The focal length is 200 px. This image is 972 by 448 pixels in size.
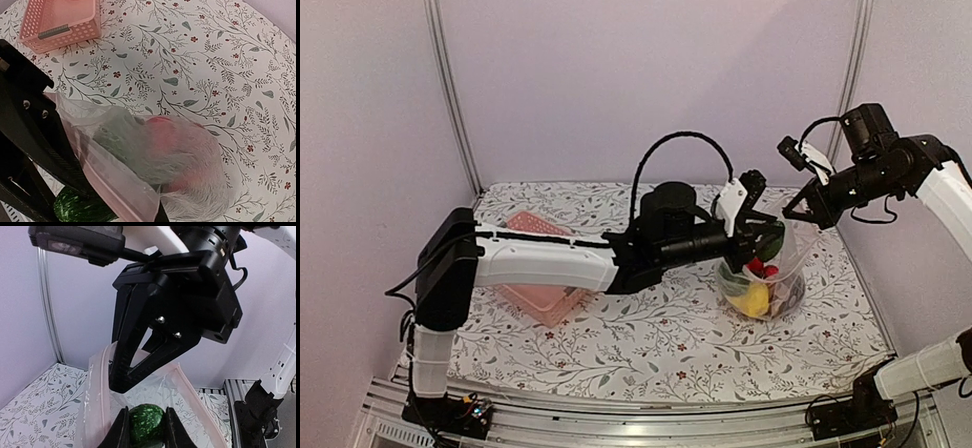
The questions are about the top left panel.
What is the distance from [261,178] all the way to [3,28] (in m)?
0.868

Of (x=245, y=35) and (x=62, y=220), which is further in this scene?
(x=245, y=35)

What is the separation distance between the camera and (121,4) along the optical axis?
493 mm

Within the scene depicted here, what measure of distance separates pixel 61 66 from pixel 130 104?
0.204 m

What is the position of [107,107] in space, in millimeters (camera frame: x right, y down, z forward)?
(-83, -6, 407)

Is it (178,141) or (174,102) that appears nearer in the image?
(178,141)

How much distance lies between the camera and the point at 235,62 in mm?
418

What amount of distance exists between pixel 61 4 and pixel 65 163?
23.52 inches

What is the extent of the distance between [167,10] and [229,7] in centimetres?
17.7

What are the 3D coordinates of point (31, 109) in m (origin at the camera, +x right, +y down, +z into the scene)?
(-0.075, -0.001, 0.113)

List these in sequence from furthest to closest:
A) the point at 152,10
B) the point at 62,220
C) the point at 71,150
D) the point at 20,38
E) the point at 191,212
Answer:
1. the point at 152,10
2. the point at 20,38
3. the point at 191,212
4. the point at 71,150
5. the point at 62,220

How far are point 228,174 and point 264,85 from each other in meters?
0.216

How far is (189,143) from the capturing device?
0.359 metres

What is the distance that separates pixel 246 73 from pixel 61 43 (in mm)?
452

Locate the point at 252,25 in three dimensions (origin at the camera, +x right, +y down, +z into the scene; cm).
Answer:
(28.2, -22.6, 44.5)

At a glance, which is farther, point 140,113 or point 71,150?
point 140,113

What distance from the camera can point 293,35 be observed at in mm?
429

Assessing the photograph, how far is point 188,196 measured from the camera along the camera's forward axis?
0.321 m

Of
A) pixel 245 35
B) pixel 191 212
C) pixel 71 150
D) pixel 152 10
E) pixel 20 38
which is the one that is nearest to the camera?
pixel 71 150

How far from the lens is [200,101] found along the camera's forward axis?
0.400m

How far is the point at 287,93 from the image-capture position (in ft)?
1.270

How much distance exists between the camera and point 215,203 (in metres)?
0.333

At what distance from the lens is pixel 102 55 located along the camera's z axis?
44.9 cm
